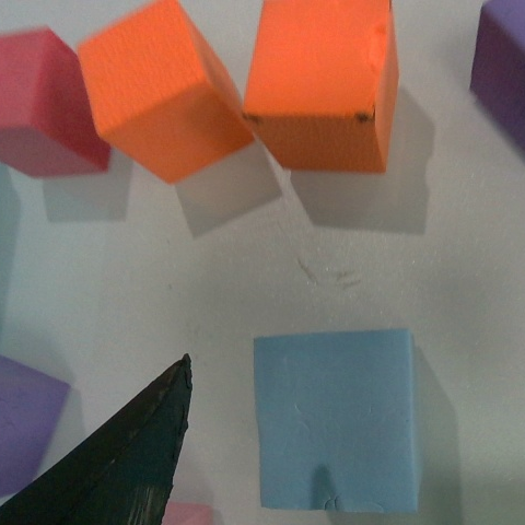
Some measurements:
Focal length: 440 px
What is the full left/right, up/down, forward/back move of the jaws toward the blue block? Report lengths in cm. 0.2 to the left / 5.4 down / 3.0 forward
